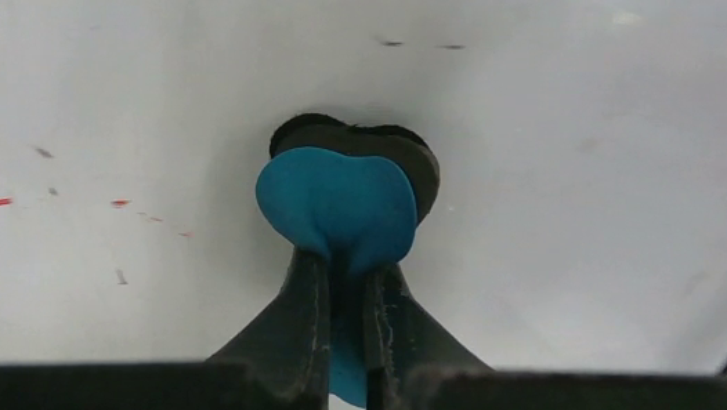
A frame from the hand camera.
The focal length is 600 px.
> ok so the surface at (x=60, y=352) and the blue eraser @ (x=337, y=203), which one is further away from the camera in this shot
The surface at (x=60, y=352).
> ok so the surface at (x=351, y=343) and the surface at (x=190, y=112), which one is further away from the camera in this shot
The surface at (x=190, y=112).
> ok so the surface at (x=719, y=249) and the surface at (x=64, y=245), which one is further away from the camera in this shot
The surface at (x=64, y=245).
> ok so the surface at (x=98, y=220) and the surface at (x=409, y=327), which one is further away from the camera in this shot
The surface at (x=98, y=220).
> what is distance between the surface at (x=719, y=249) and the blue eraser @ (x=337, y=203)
About 0.099 m.
